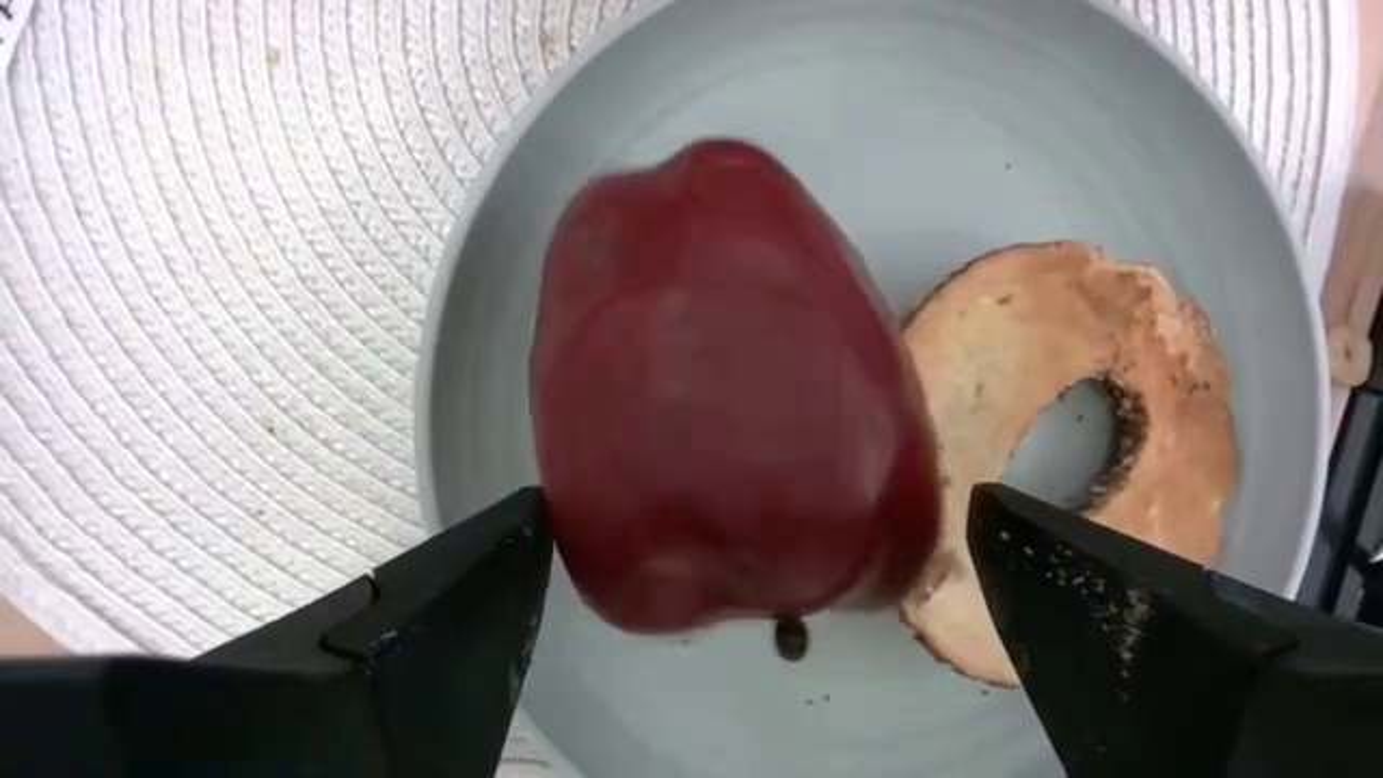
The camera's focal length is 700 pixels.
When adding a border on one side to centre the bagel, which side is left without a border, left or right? left
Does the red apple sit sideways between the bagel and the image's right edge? no
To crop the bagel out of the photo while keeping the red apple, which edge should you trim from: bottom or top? top
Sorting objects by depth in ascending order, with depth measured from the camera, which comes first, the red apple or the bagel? the red apple
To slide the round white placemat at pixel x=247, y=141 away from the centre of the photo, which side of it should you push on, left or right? right
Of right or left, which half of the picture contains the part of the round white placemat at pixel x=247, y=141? left
